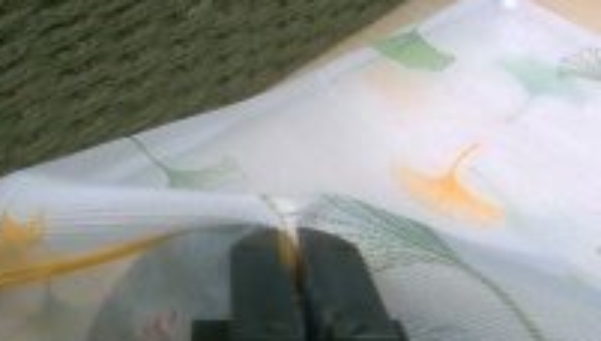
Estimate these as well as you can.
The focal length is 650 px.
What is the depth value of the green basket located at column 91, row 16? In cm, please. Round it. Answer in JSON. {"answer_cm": 25}
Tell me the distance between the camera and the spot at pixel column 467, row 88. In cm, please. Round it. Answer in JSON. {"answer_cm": 38}
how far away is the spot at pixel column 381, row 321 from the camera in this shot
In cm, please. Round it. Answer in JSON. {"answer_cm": 8}
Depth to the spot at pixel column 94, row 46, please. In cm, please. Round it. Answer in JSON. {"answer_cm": 26}
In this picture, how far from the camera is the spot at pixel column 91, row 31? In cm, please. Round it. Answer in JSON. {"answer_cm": 26}
